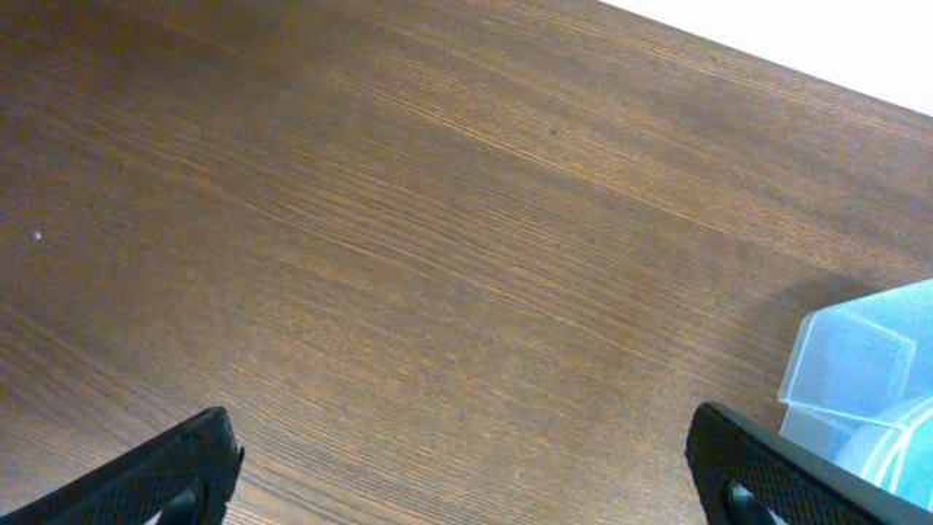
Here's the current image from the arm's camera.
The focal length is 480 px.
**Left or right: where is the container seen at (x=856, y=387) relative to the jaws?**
right

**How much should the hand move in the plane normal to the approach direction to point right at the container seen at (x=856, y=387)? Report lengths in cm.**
25.4 to the right, then 13.5 down

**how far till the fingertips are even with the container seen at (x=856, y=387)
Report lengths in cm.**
16.9

